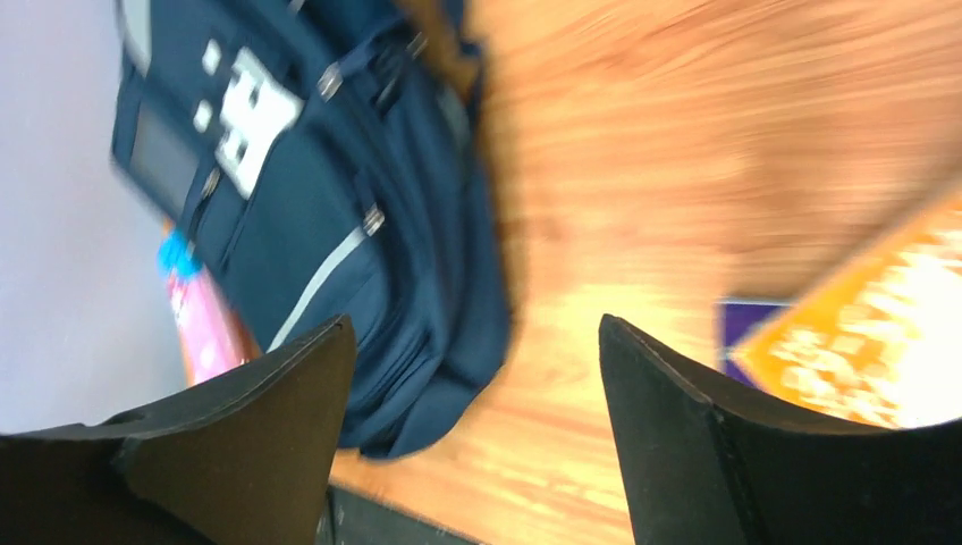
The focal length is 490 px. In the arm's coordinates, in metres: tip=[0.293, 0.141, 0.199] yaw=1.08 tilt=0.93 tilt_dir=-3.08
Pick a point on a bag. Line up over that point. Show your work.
Bag: at (340, 227)
Going straight down, the gripper lands at: (646, 266)
Gap right in the image ~ -0.182 m
Gap up in the image ~ 0.025 m
Image right, in the arm's axes = (cos(yaw), sin(yaw)) = (cos(1.08), sin(1.08)) = (0.471, 0.882)
Image up, in the arm's axes = (-sin(yaw), cos(yaw)) = (-0.882, 0.471)
Move = gap right * image right + gap up * image up = -0.182 * (0.471, 0.882) + 0.025 * (-0.882, 0.471) = (-0.108, -0.149) m
Goal = tip + move = (0.293, 0.141) + (-0.108, -0.149) = (0.185, -0.008) m
Length of the move = sqrt((-0.108)**2 + (-0.149)**2) = 0.184 m
Already lined up (within 0.02 m)? 0.184 >= 0.02, so no
